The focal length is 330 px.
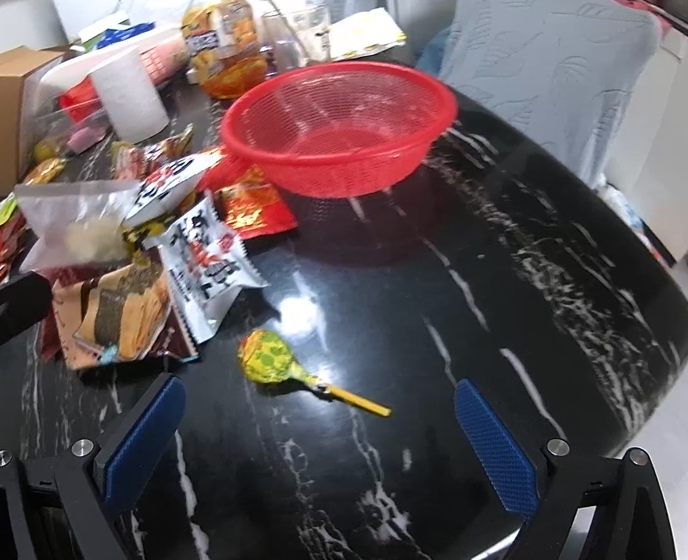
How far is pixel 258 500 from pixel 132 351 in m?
0.108

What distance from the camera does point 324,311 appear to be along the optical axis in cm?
18.7

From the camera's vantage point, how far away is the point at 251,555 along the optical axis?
111 mm

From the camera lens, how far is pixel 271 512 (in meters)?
0.124

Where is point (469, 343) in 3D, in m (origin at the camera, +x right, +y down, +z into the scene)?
(0.068, 0.034, 0.167)

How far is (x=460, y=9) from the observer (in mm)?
486

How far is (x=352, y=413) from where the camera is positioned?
15.2 cm

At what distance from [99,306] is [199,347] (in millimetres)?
69

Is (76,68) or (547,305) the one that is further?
(76,68)

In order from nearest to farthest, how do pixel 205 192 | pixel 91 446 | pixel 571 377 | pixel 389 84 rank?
pixel 91 446
pixel 571 377
pixel 205 192
pixel 389 84

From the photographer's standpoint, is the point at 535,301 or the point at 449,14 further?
the point at 449,14

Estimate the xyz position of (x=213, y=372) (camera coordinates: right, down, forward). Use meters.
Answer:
(-0.071, 0.052, 0.169)

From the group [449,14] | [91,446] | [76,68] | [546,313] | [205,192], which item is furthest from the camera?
[449,14]

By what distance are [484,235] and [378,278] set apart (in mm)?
81

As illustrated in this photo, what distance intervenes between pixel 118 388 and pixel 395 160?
22.7 cm

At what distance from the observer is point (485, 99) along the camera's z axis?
523 mm

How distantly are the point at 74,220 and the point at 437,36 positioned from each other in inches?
68.62

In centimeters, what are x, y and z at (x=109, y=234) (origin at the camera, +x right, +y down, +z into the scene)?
(-14.9, -2.9, 17.1)

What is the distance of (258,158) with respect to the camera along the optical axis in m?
0.186

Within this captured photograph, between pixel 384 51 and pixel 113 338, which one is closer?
pixel 113 338

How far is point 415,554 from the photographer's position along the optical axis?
108 millimetres

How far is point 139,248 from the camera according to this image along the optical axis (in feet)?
0.618

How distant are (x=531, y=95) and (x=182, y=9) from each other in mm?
725
